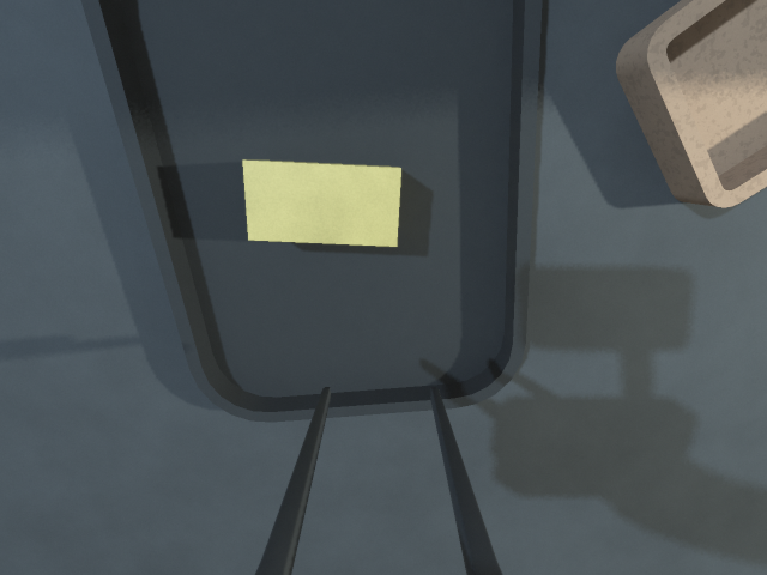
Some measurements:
**Question:** How much left-right adjustment before the fingers are lined up with the block near 322,203? Measure in centimetres.
**Answer:** left: 2.2

**Question:** The tray near 334,107: left or right of the hand?
**Answer:** left

**Question:** Camera frame question: should the TCP go up or down to point at the block near 322,203?
**Answer:** up

**Question:** my fingertips and the spot at pixel 731,270, less than 30 centimetres apart?
**Answer:** yes

**Question:** How much more must the gripper move forward for its fingers to be level with the block near 322,203? Measure in centimetres.
**Answer:** 3.9

**Question:** You're trying to reach the spot at pixel 328,173. Move left or right?
**Answer:** left

**Question:** What's the distance to the tray near 334,107 from the camera position? Measure in centimetres.
**Answer:** 15.5

